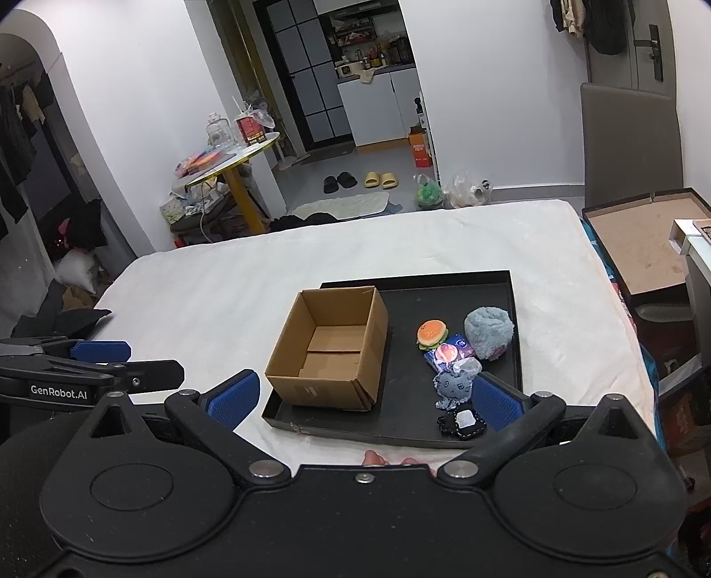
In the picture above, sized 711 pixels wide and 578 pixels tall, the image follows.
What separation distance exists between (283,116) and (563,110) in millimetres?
2794

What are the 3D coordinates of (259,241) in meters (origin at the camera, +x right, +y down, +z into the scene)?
(-0.359, -0.178, 1.081)

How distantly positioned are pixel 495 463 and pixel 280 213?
7.645ft

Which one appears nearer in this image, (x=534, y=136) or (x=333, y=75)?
(x=534, y=136)

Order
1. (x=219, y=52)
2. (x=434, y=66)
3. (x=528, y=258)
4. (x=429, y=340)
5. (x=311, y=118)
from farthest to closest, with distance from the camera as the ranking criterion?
1. (x=311, y=118)
2. (x=219, y=52)
3. (x=434, y=66)
4. (x=528, y=258)
5. (x=429, y=340)

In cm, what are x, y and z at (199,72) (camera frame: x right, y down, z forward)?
(-98.4, -131.9, 145.9)

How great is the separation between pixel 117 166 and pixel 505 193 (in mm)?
2182

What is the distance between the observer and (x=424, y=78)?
1375 millimetres

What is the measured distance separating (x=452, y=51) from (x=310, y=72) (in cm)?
215.4

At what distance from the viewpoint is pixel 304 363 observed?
0.595 m

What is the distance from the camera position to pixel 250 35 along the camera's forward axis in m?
2.521

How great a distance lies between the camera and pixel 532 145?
147.8cm

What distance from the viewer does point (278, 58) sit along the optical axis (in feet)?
8.935

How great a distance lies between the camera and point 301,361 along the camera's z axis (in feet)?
1.931

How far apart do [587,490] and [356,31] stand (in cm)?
344.9

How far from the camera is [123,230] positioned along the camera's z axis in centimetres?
161.0

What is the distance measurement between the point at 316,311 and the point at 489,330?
1.052ft

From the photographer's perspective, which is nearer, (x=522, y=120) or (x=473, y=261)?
(x=473, y=261)

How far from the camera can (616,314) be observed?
468mm

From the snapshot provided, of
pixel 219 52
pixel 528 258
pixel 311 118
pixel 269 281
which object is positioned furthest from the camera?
pixel 311 118

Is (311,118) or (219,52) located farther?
(311,118)

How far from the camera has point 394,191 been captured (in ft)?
6.897

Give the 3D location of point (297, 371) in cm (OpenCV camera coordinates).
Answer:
(-11.9, 13.7, 57.0)
